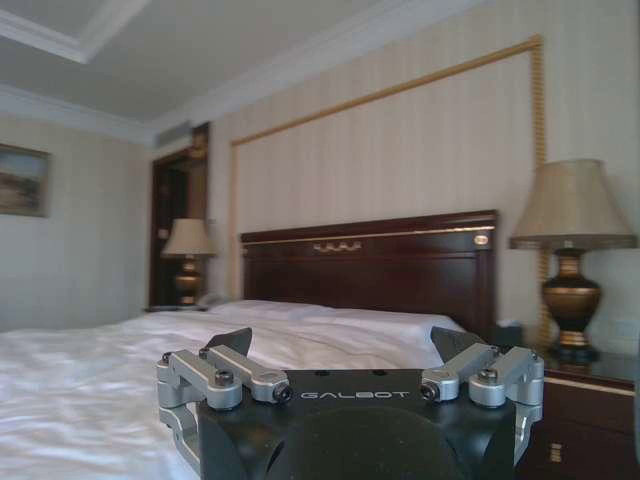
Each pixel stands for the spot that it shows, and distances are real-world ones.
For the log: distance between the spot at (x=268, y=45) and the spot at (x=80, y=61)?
148.6 centimeters
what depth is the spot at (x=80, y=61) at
301.9 centimeters
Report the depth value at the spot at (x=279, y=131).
297.1 centimeters
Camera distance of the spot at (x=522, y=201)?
180.0 centimeters
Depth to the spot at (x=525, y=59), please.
182.8 centimeters
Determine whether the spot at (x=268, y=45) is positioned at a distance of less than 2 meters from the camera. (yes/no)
No
